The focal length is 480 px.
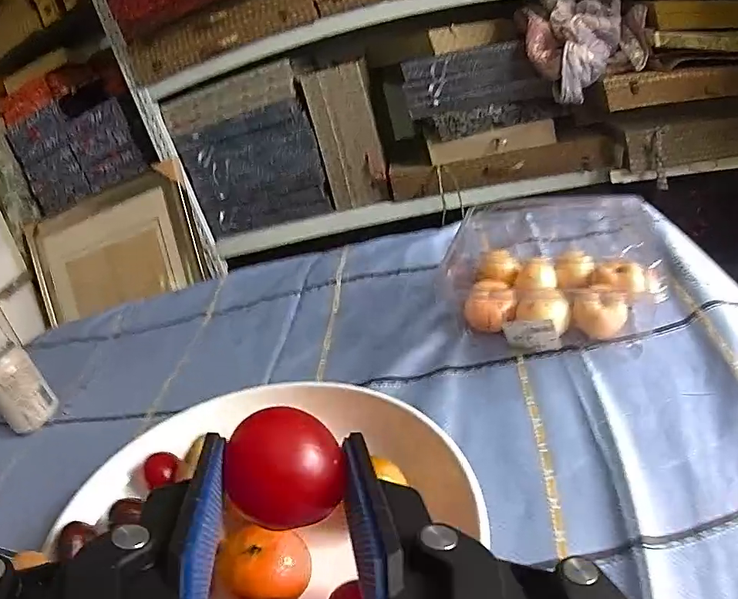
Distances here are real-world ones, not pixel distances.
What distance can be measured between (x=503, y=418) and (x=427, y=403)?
0.181 ft

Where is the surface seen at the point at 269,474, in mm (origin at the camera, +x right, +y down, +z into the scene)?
(-22, 40, 102)

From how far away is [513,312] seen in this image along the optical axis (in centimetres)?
35.6

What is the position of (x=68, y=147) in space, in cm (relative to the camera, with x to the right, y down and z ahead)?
(-97.4, -53.4, 129.4)

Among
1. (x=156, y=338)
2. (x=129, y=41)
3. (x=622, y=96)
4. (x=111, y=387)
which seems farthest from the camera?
(x=129, y=41)

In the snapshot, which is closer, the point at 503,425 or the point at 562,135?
the point at 503,425

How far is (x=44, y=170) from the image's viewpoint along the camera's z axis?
4.364ft

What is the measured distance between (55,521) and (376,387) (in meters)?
0.278

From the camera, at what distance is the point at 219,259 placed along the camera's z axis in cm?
138.9

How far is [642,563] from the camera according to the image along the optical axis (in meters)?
0.178

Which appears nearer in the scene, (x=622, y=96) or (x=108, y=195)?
(x=622, y=96)

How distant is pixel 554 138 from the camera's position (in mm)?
1138

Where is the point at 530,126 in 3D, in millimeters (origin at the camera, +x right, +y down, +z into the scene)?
(432, -446, 1131)

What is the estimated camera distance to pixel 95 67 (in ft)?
4.525

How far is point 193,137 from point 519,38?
951 millimetres

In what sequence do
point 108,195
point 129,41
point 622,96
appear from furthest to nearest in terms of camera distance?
point 108,195
point 129,41
point 622,96

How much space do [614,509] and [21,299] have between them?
171.9 cm

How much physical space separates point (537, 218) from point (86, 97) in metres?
1.572

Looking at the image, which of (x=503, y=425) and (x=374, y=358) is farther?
(x=374, y=358)

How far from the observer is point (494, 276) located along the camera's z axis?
0.382 m

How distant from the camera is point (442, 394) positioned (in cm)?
32.5

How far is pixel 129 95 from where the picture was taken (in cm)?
121.8

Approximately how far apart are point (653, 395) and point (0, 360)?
569 millimetres
